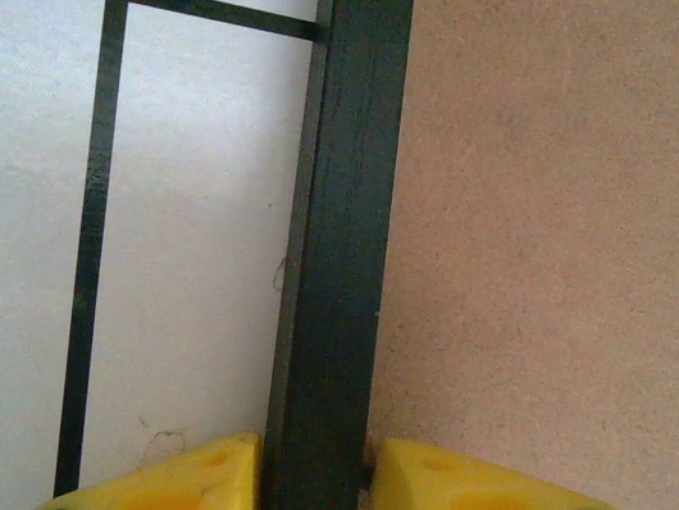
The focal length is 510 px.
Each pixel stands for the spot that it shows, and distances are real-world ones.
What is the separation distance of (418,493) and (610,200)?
88 millimetres

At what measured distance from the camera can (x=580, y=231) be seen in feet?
0.392

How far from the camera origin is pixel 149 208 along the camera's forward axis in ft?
0.297

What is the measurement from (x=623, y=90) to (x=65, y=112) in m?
0.123

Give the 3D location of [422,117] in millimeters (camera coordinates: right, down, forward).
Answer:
(17, -29, 108)

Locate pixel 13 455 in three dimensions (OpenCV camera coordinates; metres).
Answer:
(-0.055, 0.034, 0.082)

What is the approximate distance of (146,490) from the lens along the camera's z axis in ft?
0.225

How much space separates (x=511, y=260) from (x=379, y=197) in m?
0.039

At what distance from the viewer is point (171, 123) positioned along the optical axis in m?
0.092

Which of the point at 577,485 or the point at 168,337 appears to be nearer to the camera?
the point at 168,337

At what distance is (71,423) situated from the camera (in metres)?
0.085

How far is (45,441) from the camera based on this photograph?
83 mm

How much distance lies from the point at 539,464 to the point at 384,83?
89 mm

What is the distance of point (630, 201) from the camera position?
125mm

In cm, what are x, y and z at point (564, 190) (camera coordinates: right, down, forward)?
(5.1, -1.5, 11.8)

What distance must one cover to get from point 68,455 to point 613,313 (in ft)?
0.392

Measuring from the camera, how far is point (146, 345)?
0.089 metres

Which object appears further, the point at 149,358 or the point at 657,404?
the point at 657,404

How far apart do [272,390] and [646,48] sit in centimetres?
12.1

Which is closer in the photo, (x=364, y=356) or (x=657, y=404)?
(x=364, y=356)

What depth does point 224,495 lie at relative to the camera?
67 mm
